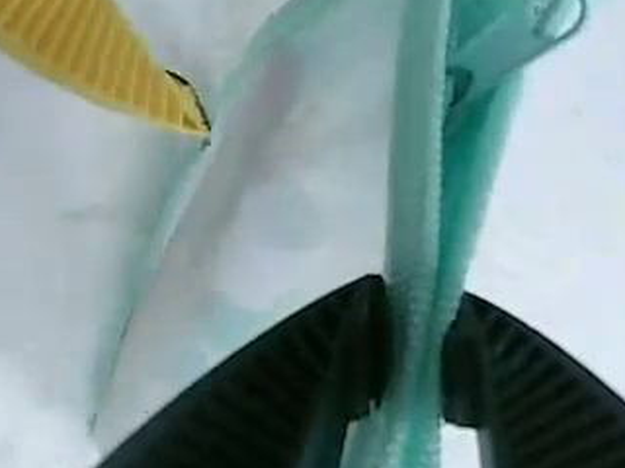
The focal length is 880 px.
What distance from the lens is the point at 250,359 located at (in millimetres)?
113

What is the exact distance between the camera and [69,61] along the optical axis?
0.174 m

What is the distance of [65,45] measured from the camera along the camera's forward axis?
172mm

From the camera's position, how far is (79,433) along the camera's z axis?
32.7 centimetres

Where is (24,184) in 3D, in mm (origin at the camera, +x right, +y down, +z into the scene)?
(-92, -17, 305)

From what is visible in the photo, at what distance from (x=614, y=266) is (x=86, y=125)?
275 millimetres

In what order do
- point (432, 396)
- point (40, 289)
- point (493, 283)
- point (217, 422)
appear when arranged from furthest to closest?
1. point (493, 283)
2. point (40, 289)
3. point (432, 396)
4. point (217, 422)

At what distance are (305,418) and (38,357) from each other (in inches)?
9.16

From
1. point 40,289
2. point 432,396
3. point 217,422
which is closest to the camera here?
point 217,422

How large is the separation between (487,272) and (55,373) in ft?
0.618

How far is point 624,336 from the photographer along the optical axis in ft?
1.501

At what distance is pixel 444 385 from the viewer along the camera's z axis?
0.128 m

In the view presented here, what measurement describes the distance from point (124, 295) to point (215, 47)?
0.310 ft

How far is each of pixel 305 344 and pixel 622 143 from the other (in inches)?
14.44

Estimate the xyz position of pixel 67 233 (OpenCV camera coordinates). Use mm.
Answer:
(-81, -1, 314)

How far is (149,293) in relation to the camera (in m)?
0.315

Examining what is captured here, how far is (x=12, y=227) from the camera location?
305mm

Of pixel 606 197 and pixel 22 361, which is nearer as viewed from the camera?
pixel 22 361

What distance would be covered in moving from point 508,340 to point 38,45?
0.339 ft

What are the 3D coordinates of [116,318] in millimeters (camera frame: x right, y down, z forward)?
(-67, 29, 326)

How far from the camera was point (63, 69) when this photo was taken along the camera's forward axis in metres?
0.173

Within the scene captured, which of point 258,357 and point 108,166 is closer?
point 258,357

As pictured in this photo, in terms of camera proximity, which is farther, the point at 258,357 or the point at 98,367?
the point at 98,367
